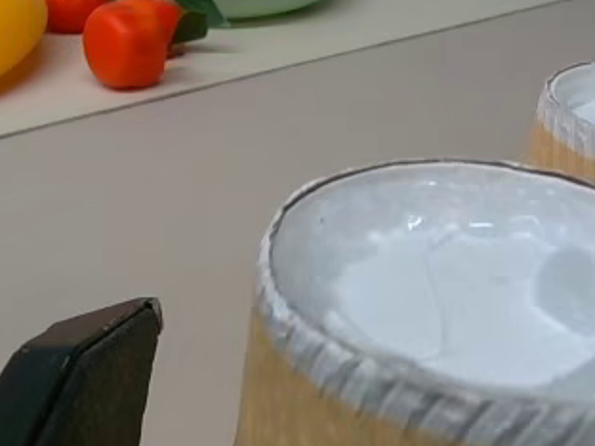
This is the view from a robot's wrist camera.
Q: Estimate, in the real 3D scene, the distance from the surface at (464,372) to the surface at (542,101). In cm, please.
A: 8.5 cm
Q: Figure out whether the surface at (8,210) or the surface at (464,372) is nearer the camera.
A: The surface at (464,372)
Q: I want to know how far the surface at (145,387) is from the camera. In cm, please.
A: 9.5 cm
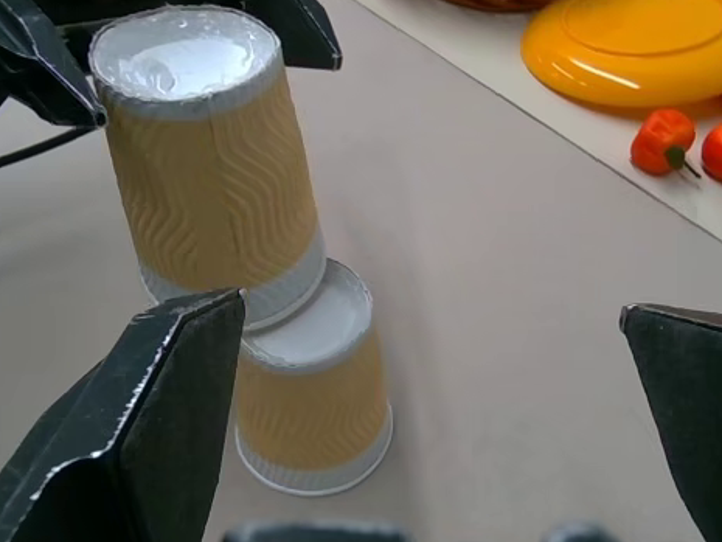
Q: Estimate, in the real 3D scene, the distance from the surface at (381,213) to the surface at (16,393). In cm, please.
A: 21.6 cm
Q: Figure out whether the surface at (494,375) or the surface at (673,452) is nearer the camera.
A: The surface at (673,452)
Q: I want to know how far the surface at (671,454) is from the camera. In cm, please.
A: 8.7 cm
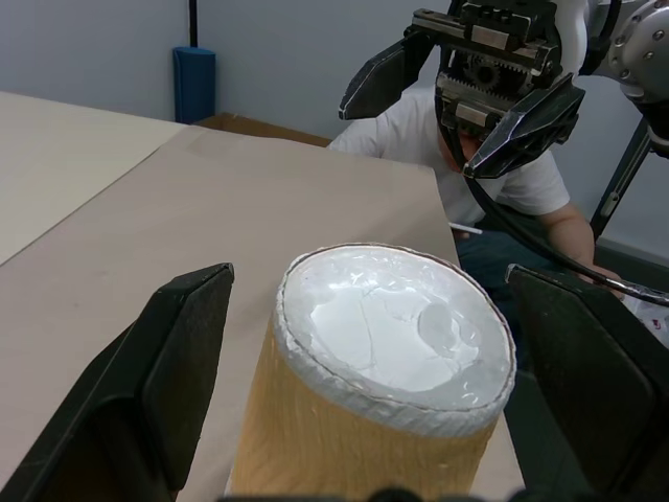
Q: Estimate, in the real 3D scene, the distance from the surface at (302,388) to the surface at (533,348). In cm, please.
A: 5.2 cm
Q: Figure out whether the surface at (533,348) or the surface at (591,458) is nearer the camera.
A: The surface at (591,458)
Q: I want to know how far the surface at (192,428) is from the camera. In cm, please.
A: 7.7 cm
